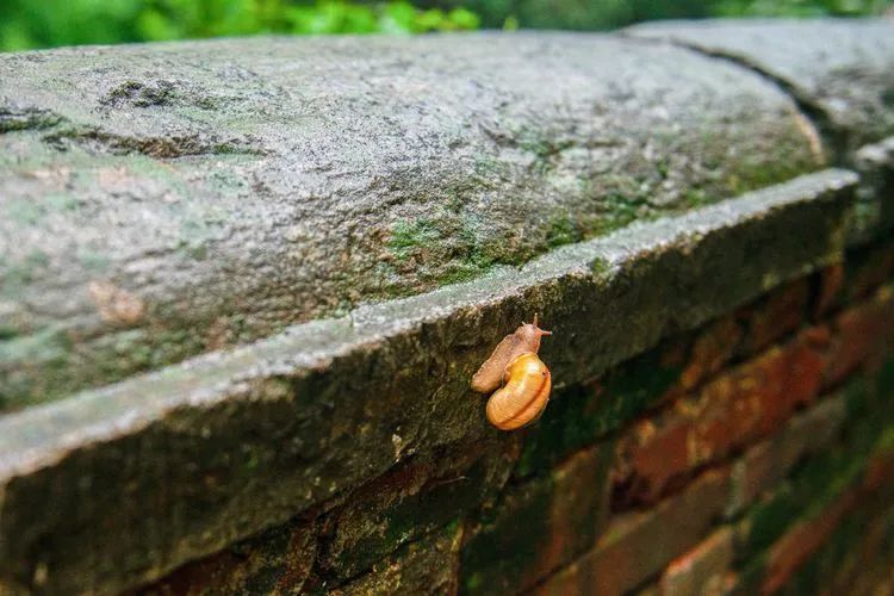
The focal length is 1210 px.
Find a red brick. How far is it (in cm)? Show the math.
Pixel: (720, 418)
Opposite edges: (615, 490), (825, 337)
Size in the image = √((825 − 615)² + (490 − 337)²) = 260 px
Real size ≈ 15.0 cm
Distance from the camera = focal length × real size ÷ size in the image = 1210 × 15.0 ÷ 260 = 69.8 cm
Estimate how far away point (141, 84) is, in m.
0.481
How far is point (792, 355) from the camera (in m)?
0.766
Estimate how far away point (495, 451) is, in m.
0.525
